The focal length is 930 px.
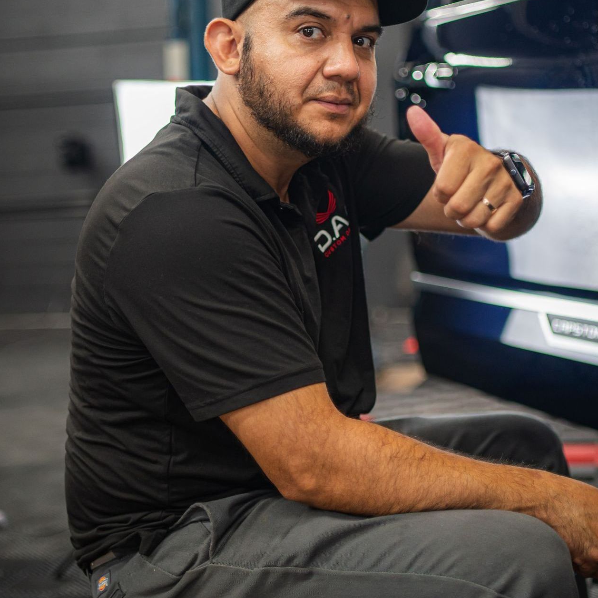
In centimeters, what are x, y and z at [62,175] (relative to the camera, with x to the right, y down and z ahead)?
(-192, -100, 767)

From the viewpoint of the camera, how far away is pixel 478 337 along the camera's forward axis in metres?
2.08

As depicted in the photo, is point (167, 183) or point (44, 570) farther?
point (44, 570)

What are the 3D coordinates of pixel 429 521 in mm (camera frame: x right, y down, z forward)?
(159, 271, 1130)

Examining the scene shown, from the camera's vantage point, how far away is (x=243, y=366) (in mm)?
1154

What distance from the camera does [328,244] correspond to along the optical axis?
1.51m

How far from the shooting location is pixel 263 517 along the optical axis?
122 cm

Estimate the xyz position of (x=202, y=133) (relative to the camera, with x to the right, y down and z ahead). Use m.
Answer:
(-0.14, -0.24, 1.36)

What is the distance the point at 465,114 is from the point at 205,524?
1160mm

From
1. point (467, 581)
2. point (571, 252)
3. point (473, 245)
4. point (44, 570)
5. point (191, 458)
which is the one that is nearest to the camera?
point (467, 581)

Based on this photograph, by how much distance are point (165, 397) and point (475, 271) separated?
1008 millimetres

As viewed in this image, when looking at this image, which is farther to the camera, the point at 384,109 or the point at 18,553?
the point at 384,109

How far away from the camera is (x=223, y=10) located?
1.45 m

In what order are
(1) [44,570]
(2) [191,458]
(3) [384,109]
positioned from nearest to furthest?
1. (2) [191,458]
2. (1) [44,570]
3. (3) [384,109]

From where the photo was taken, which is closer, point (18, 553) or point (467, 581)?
point (467, 581)

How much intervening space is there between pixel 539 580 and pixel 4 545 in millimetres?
2030

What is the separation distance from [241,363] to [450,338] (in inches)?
44.7

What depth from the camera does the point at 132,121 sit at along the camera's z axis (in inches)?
100

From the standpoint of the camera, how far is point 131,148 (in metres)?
2.58

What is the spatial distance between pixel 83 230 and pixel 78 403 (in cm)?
28

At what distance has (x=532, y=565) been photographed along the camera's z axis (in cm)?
105

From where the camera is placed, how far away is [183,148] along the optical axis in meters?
1.33

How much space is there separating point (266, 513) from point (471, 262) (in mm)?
1023
